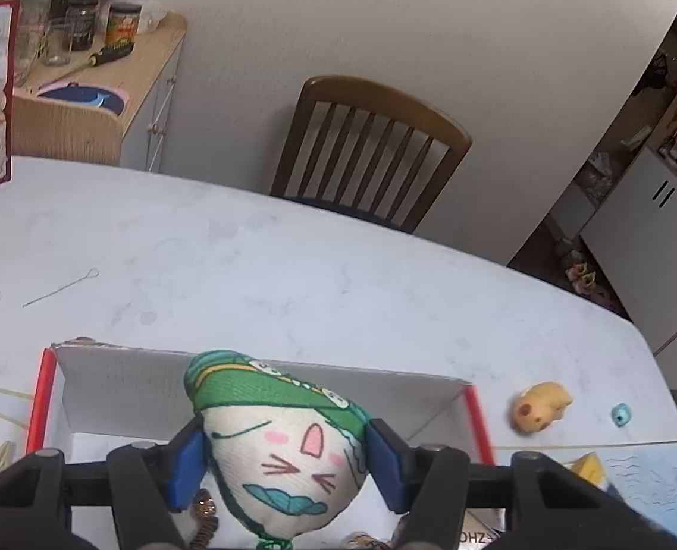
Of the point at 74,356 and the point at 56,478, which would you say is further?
the point at 74,356

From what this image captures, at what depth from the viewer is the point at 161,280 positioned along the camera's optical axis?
391 millimetres

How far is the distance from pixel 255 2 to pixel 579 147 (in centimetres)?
105.8

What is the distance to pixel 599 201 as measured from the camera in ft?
8.14

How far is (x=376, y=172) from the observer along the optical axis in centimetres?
117.3

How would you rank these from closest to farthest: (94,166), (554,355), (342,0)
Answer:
(94,166) → (554,355) → (342,0)

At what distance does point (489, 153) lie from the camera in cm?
125.6

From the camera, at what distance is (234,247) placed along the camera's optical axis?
1.506 feet

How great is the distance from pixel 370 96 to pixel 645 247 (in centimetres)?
202.8

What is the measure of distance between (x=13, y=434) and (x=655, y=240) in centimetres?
272.8

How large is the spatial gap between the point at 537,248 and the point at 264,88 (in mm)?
2135

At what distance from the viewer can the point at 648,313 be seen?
6.620 feet

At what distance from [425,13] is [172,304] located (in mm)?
952

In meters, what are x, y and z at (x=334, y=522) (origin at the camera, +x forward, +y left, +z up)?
(0.293, -0.001, -0.183)

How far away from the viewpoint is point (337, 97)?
37.98 inches

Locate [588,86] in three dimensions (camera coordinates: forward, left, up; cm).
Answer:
(109.8, -76.1, 58.3)

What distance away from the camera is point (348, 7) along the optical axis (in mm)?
914

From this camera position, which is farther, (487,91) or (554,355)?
(487,91)

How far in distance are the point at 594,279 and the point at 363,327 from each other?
254.3cm

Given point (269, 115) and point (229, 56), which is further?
point (269, 115)

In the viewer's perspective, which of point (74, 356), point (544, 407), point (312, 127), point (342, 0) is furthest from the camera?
point (312, 127)

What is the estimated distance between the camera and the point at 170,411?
26.2cm

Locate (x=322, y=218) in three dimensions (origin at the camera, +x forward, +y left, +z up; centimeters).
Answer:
(55.3, 2.0, 7.1)
